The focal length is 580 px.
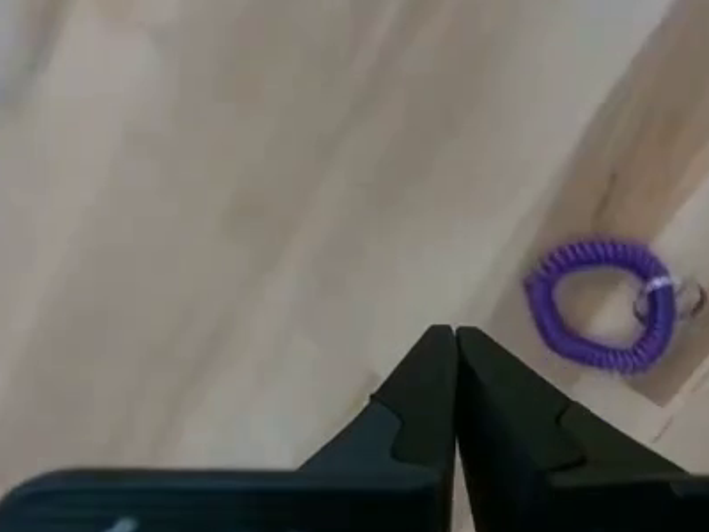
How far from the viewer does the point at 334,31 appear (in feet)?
0.605

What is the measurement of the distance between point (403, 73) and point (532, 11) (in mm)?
45

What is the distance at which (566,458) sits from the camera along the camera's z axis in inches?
2.32

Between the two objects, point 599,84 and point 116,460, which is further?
point 116,460

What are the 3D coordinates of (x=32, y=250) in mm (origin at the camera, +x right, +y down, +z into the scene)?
(-117, -6, 221)

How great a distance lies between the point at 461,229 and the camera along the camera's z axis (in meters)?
0.197

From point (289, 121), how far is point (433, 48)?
0.053 metres

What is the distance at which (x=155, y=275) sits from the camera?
8.57 inches

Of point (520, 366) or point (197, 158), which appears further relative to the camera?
point (197, 158)

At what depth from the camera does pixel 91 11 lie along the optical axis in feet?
0.636

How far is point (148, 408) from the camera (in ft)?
0.768

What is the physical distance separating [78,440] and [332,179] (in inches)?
5.90

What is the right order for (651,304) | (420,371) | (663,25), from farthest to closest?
(651,304)
(663,25)
(420,371)

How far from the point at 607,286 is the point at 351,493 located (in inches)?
7.27

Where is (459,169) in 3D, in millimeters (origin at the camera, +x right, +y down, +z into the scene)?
(36, -33, 191)

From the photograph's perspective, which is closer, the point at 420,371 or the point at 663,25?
the point at 420,371

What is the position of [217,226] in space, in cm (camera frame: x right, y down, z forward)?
(-4.8, -1.4, 20.9)

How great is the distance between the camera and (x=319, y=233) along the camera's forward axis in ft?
0.671

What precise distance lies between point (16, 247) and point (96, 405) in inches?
2.64

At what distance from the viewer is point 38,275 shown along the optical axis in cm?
22.4

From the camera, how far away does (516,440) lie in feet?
0.217

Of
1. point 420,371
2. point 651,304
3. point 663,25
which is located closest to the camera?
point 420,371

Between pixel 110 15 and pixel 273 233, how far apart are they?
0.088 meters
